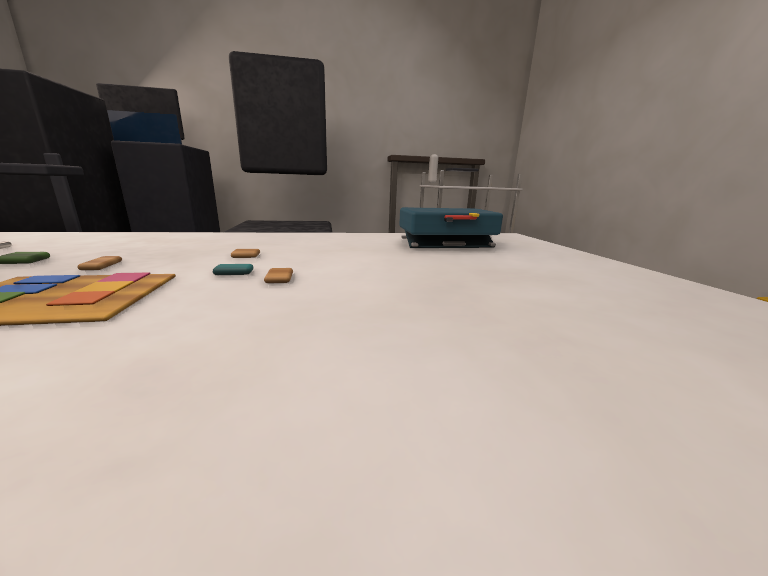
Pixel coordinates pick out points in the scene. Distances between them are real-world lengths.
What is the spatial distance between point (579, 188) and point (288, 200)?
7.942 ft

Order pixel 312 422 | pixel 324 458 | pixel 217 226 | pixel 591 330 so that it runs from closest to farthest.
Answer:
pixel 324 458 < pixel 312 422 < pixel 591 330 < pixel 217 226

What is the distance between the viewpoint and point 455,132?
2931 mm

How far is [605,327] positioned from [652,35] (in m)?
2.445

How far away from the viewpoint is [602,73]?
2.094 meters

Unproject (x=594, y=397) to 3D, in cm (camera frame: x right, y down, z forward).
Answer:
(15.4, 8.0, 22.5)

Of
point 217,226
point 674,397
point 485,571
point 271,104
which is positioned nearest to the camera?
point 485,571

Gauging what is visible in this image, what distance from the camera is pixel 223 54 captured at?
243.2 cm

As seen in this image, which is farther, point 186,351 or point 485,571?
point 186,351

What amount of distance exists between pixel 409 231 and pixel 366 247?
0.347ft

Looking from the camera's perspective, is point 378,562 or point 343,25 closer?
point 378,562

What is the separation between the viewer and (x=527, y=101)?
9.418ft

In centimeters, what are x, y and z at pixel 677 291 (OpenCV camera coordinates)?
(45.0, 0.5, 47.2)

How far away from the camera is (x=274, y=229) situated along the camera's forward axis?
183.7cm

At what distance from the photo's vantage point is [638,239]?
1.885 metres

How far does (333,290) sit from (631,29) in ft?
8.799

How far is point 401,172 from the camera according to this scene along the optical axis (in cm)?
296.1

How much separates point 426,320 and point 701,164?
6.841 feet

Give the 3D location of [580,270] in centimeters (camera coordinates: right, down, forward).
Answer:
(36.7, -3.3, 57.5)

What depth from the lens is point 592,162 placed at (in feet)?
7.194

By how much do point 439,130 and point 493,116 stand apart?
550 millimetres

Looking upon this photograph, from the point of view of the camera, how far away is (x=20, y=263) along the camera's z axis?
0.501 m

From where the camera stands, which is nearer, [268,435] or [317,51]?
[268,435]
